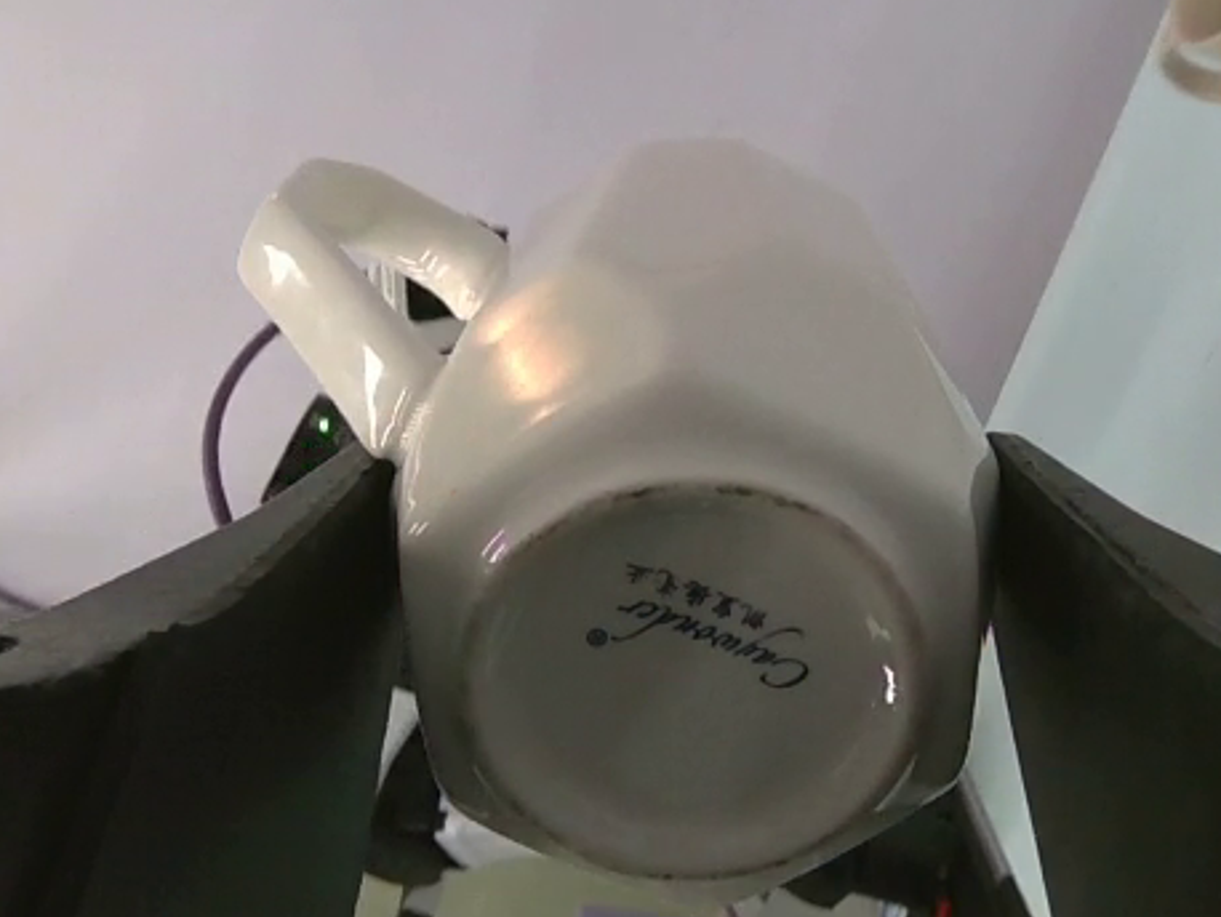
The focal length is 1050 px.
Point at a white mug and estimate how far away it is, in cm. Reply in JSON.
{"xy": [697, 531], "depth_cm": 9.7}
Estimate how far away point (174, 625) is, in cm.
7.8
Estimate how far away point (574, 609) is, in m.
0.100
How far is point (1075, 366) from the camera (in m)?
0.718
